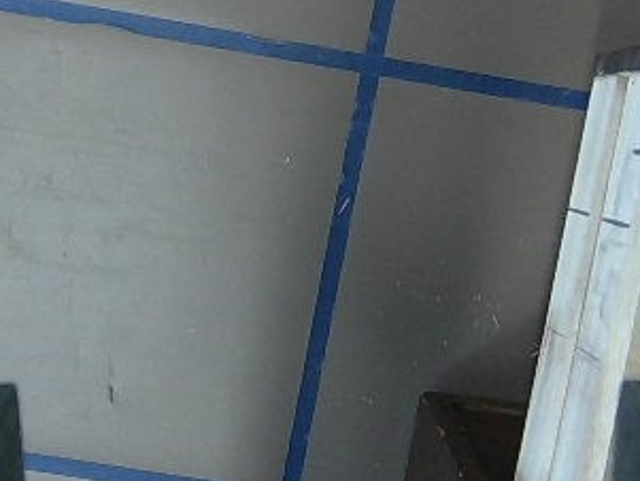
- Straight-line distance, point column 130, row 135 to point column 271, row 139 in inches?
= 2.8
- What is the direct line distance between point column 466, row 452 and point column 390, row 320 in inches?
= 3.3
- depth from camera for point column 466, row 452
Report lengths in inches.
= 18.5
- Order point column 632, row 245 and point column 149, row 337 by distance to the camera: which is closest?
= point column 632, row 245
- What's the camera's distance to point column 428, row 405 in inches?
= 20.6
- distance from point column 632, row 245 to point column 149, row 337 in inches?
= 10.3
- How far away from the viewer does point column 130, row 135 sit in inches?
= 19.4
